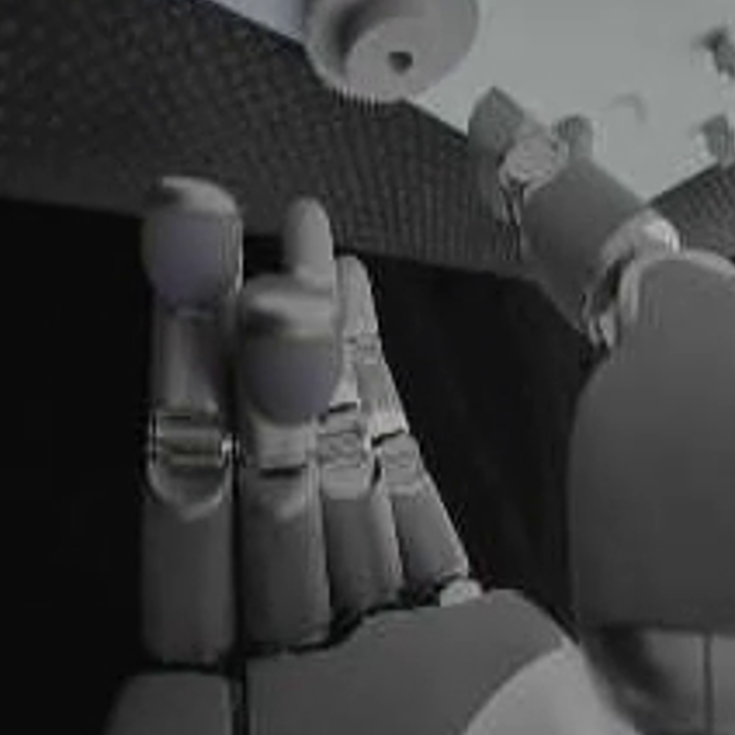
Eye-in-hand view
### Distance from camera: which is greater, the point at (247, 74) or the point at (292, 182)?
point at (292, 182)

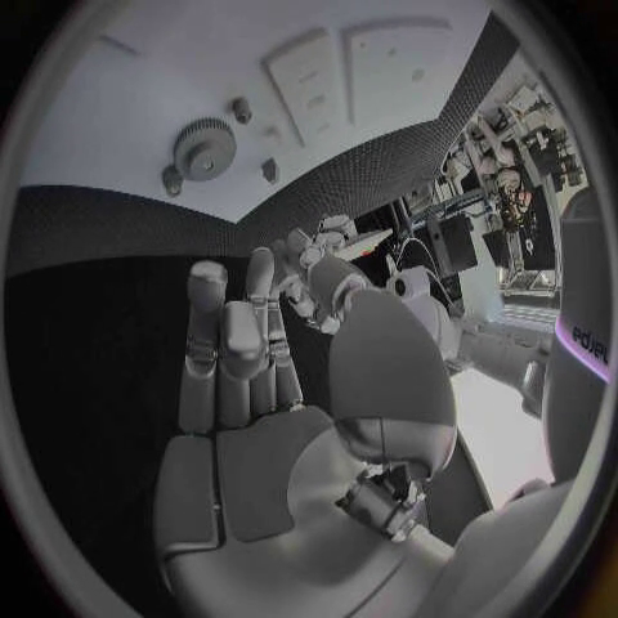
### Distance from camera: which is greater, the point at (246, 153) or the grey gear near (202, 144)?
point at (246, 153)

